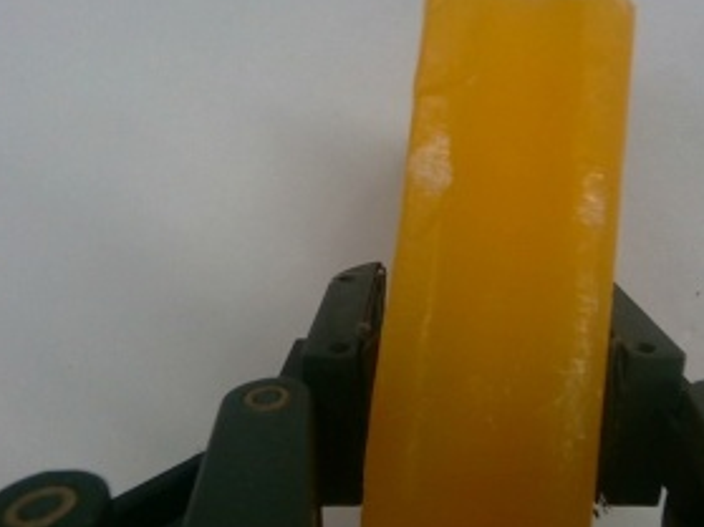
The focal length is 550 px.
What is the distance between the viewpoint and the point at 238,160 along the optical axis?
14.3 centimetres

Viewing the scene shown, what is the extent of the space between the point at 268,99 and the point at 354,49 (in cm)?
2.5

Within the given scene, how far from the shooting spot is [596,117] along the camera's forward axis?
2.40 inches

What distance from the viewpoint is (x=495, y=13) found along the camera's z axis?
0.219 feet

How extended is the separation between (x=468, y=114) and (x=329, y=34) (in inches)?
3.64

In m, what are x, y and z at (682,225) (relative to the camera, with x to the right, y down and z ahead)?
(0.081, -0.009, 0.126)

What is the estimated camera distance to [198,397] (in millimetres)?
140

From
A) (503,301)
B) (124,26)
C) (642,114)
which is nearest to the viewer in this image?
(503,301)

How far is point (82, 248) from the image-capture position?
0.146 metres

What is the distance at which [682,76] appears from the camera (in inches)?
5.09

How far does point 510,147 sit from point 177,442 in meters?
0.115

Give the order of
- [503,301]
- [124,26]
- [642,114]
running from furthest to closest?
[124,26] > [642,114] > [503,301]

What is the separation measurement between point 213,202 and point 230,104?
0.084 ft

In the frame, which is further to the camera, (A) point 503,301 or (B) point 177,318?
(B) point 177,318

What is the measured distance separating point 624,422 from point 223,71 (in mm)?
124

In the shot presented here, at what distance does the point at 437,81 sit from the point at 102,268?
109mm

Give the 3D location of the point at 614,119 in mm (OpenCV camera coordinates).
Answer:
(30, -16, 60)

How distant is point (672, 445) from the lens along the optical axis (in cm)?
6.7

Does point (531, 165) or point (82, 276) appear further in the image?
point (82, 276)

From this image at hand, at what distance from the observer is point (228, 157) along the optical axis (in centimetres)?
14.3

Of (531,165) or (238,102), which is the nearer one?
(531,165)

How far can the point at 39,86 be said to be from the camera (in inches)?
5.95

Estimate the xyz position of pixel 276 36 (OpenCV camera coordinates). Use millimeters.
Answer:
(-19, -58, 145)
